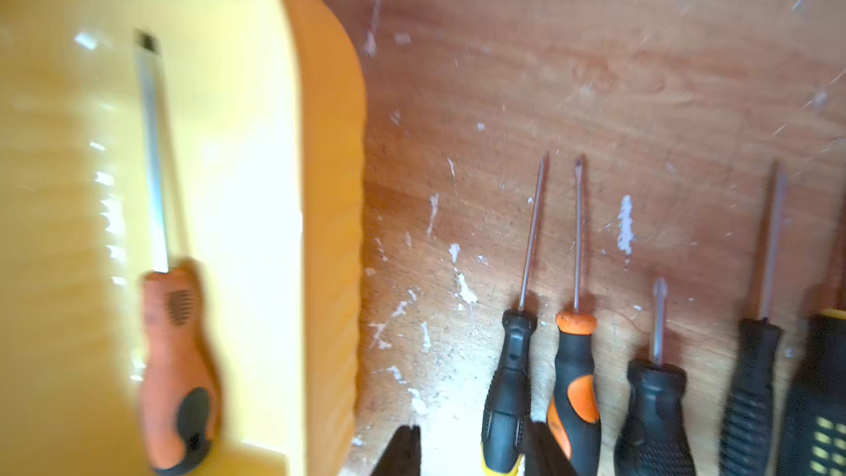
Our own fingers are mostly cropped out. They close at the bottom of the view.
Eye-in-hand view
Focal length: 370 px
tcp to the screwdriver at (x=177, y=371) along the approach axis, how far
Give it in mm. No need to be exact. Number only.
70
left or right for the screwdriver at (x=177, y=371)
left
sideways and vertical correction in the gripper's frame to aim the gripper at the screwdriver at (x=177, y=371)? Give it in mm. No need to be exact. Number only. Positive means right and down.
-147, 47
